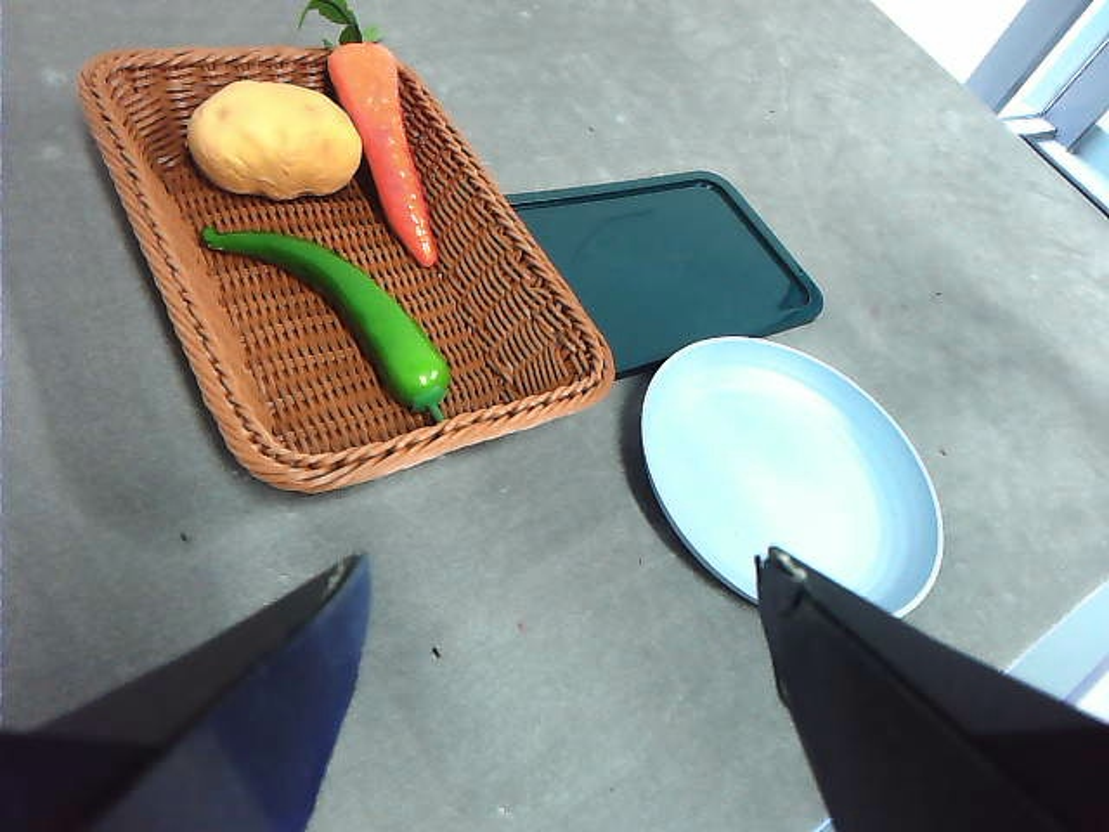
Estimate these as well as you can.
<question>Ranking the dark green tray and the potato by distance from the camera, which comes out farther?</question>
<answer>The dark green tray</answer>
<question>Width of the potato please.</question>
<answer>2.4 inches</answer>
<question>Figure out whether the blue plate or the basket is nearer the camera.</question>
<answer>The basket</answer>
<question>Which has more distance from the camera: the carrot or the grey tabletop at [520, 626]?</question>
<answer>The carrot</answer>
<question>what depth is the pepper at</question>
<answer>16.2 inches</answer>
